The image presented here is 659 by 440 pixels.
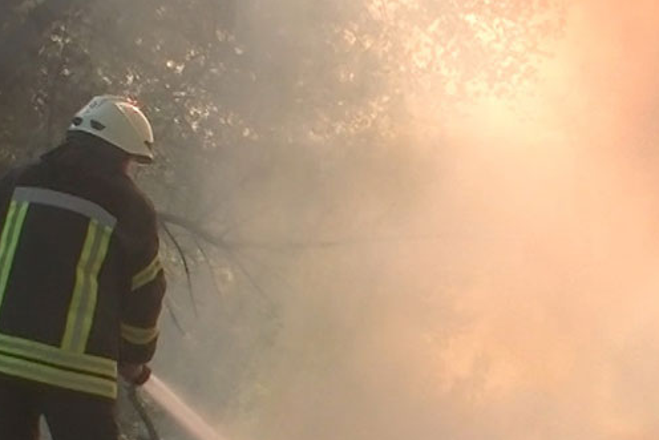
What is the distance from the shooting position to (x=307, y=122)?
12.4m

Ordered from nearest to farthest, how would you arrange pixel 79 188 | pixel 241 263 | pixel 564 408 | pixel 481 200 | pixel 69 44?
pixel 79 188 → pixel 69 44 → pixel 241 263 → pixel 481 200 → pixel 564 408

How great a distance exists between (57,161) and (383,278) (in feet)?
50.5

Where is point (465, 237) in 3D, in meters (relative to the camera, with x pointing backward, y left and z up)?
(-18.96, -1.61, -0.20)

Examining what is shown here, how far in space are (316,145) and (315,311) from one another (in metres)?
7.85

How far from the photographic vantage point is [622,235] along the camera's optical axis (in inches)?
803

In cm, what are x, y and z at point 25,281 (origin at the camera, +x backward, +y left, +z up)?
(-481, 89, -18)

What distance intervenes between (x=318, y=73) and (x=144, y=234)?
713cm

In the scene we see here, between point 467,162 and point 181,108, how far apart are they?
19.6ft

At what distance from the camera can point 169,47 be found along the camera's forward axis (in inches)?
455

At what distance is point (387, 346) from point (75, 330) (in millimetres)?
17442

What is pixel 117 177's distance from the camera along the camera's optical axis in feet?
16.2

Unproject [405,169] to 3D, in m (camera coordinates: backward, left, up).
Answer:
(-13.85, -0.66, 0.43)

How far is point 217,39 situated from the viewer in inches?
458

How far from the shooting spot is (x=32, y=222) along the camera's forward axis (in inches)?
191

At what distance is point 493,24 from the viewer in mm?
12168

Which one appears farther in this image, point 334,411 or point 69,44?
point 334,411

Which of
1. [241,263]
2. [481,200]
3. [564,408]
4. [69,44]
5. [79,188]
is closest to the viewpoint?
[79,188]

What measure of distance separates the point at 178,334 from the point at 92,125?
12.1 m

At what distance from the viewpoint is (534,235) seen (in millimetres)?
21393

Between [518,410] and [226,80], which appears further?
[518,410]

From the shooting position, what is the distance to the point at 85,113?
16.2 feet

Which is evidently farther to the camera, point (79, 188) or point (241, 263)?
point (241, 263)
